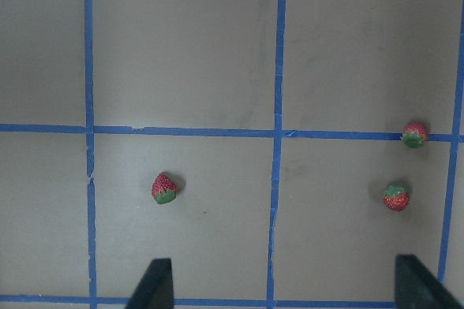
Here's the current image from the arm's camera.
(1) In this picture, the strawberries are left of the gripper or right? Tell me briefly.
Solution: Hmm, left.
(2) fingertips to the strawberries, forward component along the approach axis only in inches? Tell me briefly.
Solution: Estimated 11.5 in.
